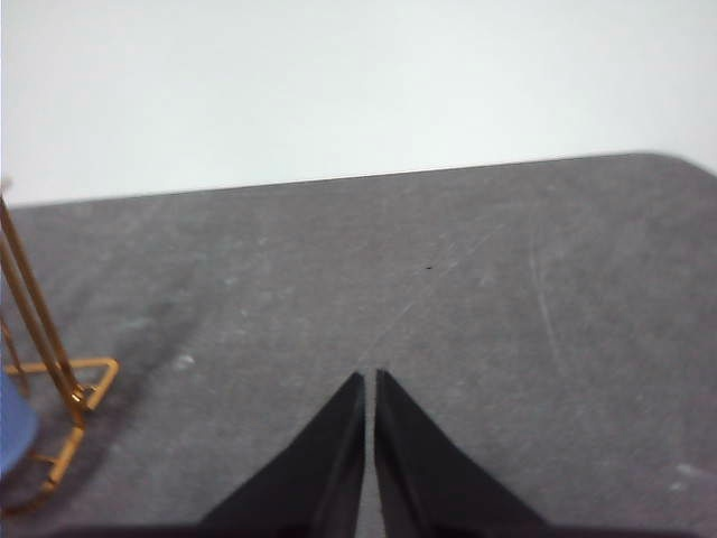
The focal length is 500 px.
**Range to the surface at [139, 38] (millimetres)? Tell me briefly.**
Measured from the camera, the surface at [139, 38] is 611 mm away.

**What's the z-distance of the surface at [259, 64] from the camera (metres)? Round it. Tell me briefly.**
The distance from the camera to the surface at [259, 64] is 0.62 m.

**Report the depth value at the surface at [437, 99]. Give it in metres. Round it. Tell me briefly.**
The estimated depth of the surface at [437, 99] from the camera is 0.63 m.

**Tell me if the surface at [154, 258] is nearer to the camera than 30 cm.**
no

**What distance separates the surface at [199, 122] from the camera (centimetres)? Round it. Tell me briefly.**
The estimated depth of the surface at [199, 122] from the camera is 65 cm.

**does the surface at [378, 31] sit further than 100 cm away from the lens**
no

